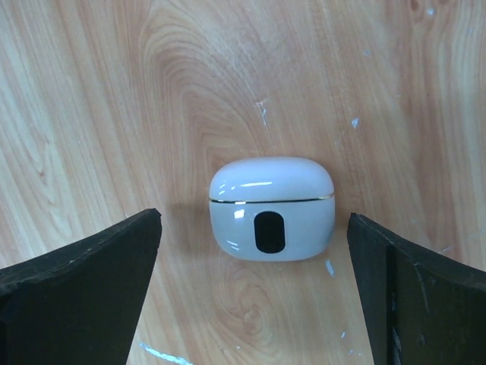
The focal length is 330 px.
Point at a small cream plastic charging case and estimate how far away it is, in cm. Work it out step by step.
Location: (272, 207)
Opposite edges: (209, 209), (334, 209)
Size in the image = 334 - 209 = 125 px
True size ≈ 5.1 cm
Distance = focal length * true size / size in the image = 330 * 5.1 / 125 = 13.5 cm
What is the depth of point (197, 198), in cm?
15.8
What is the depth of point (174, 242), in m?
0.165
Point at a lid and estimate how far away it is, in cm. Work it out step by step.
Location: (263, 179)
Opposite edges: (211, 180), (330, 177)
Size in the image = sqrt((330 - 211)^2 + (180 - 177)^2) = 119 px
True size ≈ 4.9 cm
Distance = focal length * true size / size in the image = 330 * 4.9 / 119 = 13.6 cm
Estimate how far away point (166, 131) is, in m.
0.152
